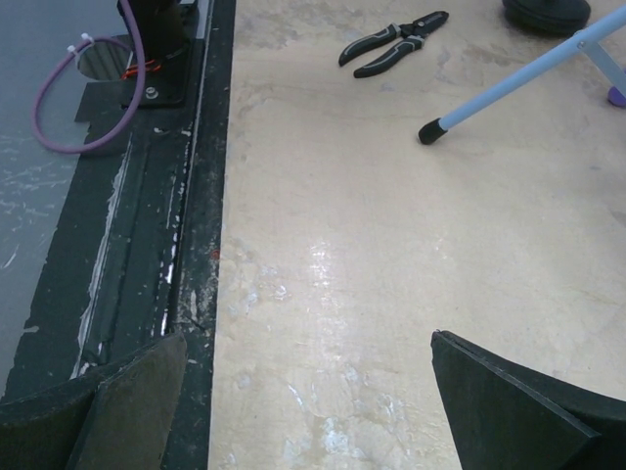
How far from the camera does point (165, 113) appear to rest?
47.0 cm

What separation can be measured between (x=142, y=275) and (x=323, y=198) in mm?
176

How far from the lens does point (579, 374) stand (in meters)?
0.31

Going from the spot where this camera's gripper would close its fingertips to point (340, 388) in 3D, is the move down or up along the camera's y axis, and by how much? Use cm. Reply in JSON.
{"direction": "down", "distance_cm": 7.5}

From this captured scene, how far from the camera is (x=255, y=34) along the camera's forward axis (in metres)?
0.56

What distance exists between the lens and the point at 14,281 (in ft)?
1.17

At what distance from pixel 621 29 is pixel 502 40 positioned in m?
0.16

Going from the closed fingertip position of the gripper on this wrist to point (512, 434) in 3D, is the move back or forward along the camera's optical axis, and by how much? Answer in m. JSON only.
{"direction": "back", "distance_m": 0.058}

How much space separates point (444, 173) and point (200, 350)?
28.0 centimetres

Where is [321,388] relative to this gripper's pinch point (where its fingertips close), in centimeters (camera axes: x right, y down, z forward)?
(0.8, 7.5, 16.6)

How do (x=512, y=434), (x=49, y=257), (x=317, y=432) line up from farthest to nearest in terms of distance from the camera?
1. (x=49, y=257)
2. (x=317, y=432)
3. (x=512, y=434)

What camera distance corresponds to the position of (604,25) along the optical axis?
30.9cm

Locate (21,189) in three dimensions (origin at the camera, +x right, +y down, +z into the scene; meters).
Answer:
(-0.283, -0.044, 0.409)

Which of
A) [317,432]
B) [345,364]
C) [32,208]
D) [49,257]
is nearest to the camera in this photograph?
[317,432]

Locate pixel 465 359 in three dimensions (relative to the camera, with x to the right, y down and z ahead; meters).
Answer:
(0.041, 0.034, 0.114)

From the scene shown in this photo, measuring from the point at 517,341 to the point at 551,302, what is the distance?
0.05 meters

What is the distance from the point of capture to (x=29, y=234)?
38.0cm

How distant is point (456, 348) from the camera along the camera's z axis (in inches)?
4.76

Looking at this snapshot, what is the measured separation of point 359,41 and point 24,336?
1.532 feet

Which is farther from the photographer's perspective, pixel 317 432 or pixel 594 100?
pixel 594 100

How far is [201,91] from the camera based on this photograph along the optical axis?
493mm

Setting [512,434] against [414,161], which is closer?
[512,434]

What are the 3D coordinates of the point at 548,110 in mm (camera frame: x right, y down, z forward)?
(261, -138, 467)

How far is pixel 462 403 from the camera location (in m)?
0.12

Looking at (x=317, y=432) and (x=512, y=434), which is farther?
(x=317, y=432)

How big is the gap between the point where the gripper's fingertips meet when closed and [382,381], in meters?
0.19

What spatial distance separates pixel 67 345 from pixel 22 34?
1.483ft
